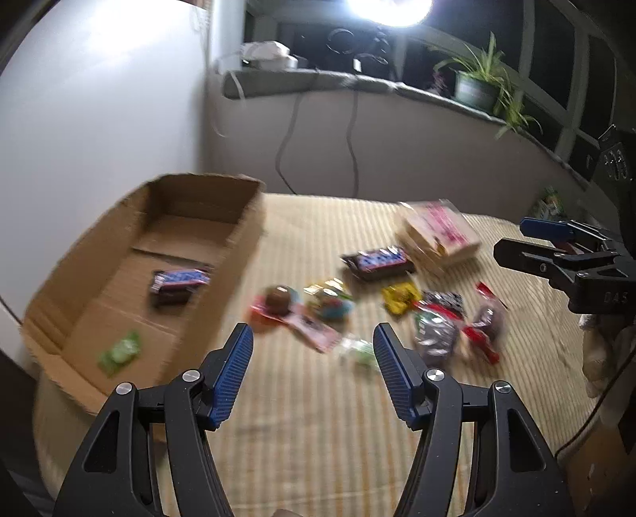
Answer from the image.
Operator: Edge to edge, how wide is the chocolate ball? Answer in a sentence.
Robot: My estimate is 0.9 inches.
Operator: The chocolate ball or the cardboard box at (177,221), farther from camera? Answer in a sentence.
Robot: It would be the cardboard box.
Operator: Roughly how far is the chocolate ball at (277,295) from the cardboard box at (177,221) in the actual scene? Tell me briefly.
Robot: Looks like 7.3 inches.
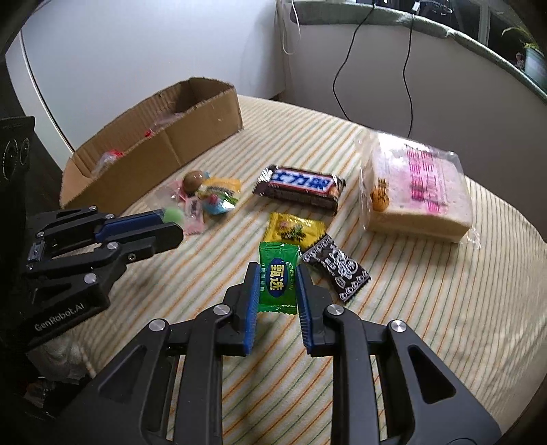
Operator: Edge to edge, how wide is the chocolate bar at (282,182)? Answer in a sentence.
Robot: My estimate is 1.1 inches.
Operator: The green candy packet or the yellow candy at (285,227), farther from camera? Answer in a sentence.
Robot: It would be the yellow candy.
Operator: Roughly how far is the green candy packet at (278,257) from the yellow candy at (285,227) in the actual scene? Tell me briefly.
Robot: Looks like 1.7 inches.
